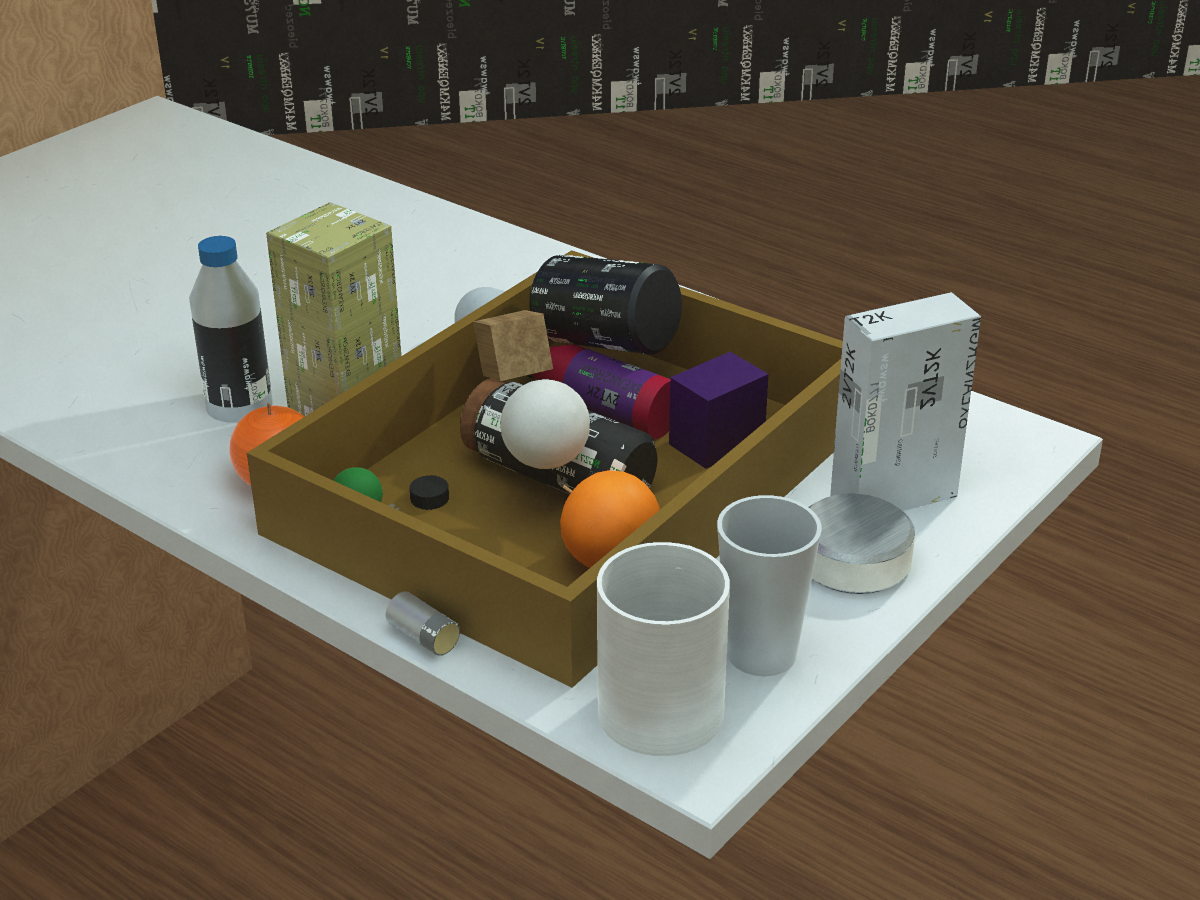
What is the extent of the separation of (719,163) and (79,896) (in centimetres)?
236.7

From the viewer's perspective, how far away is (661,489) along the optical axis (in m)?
1.39

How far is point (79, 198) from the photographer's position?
1.84 m

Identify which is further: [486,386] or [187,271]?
[187,271]

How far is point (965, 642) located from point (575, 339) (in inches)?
52.29

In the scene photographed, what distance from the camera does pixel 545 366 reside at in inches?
55.69

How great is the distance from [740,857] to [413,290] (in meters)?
0.96

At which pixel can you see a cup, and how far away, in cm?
(767, 579), 114.7 cm

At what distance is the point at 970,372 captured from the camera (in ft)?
4.31

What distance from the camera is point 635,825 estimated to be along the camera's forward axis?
2303mm

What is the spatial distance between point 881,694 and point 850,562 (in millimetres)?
1301

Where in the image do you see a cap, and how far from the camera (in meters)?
[429, 492], 1.363 meters

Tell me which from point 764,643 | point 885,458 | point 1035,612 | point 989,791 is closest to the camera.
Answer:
point 764,643

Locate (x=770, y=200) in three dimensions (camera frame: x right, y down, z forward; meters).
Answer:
(0.373, -0.546, 3.855)

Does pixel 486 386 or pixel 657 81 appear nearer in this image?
pixel 486 386

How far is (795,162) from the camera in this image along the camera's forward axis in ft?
13.19

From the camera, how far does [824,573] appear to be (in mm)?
1275

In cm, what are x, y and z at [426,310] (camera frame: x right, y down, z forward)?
(-16.1, -12.9, 163.3)

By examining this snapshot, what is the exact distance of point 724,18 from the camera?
417.4 cm
